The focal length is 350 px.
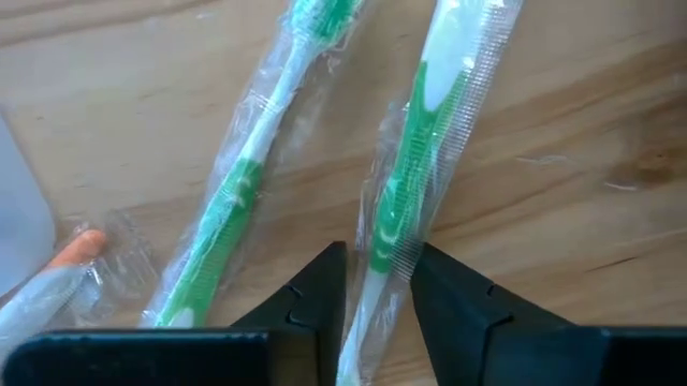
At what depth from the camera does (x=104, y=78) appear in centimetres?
9.5

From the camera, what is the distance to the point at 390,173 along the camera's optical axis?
0.09m

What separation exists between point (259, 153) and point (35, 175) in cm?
6.8

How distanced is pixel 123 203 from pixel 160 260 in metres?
0.02

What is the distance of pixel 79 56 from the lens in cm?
9.3

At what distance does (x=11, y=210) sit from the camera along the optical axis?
0.10 metres

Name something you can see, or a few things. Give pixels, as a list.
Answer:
- clear wrapper (413, 183)

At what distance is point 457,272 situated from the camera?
80 mm

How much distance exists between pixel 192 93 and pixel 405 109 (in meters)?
0.06

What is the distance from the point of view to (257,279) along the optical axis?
0.355 feet

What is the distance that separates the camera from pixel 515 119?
9.4cm

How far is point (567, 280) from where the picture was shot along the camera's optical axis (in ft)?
0.35

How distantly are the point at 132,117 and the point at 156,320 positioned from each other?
0.06 meters

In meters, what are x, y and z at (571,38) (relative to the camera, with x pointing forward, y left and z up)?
(0.088, -0.057, 0.040)

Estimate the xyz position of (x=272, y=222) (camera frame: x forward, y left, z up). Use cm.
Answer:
(10.3, 2.3, -0.9)
